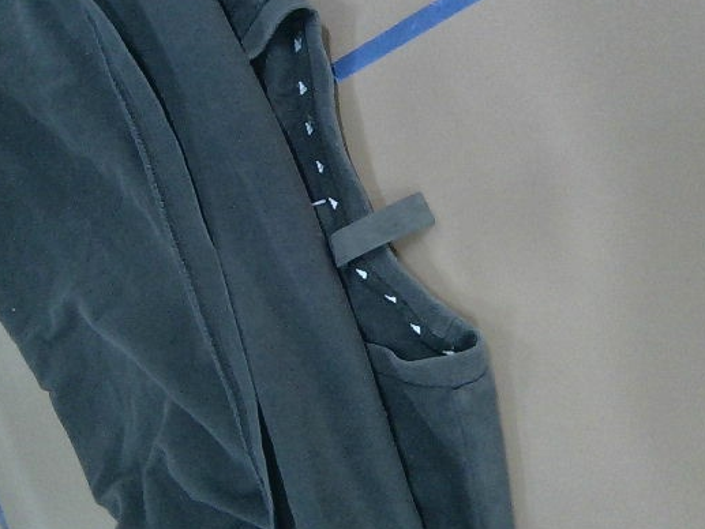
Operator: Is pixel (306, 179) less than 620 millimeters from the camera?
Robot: yes
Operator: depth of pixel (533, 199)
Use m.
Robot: 0.274 meters
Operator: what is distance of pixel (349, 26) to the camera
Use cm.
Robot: 29.6 centimeters
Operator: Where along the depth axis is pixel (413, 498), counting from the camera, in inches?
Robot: 12.9 inches
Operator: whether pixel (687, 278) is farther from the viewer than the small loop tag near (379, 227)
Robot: no
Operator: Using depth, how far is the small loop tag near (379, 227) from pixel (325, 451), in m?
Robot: 0.115 meters
